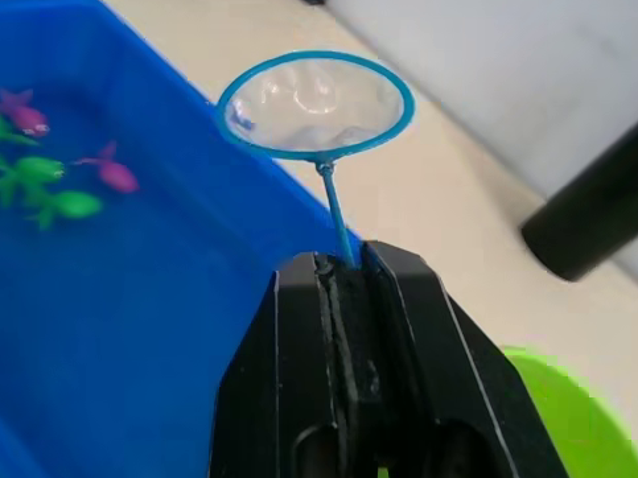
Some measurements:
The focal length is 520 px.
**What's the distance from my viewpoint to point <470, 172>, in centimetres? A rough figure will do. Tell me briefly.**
From the viewpoint of this photo, point <470, 172> is 59 centimetres away.

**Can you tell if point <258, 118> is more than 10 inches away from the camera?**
Nope

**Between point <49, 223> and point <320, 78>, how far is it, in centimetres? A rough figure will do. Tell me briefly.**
distance from point <320, 78> to point <49, 223> is roughly 15 centimetres

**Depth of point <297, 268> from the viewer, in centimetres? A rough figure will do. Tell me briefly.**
The depth of point <297, 268> is 8 centimetres.

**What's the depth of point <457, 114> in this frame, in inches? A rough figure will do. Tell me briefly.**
In camera coordinates, point <457, 114> has a depth of 26 inches.

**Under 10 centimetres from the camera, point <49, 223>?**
Nope

